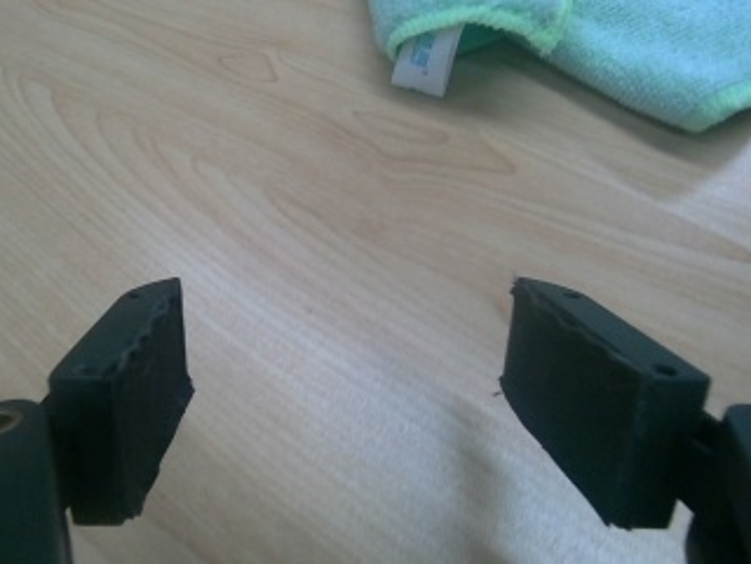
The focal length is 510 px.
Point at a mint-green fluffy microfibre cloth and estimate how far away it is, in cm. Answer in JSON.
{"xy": [695, 59], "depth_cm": 16.0}
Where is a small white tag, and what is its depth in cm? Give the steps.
Location: (425, 59)
Endpoints: (402, 49), (452, 63)
Size in the image = √((452 − 402)² + (63 − 49)²) = 52 px
Actual size ≈ 1.8 cm
Depth = focal length × actual size ÷ size in the image = 510 × 1.8 ÷ 52 = 17.7 cm
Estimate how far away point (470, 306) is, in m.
0.148
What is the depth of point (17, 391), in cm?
15.2
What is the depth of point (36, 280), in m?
0.171
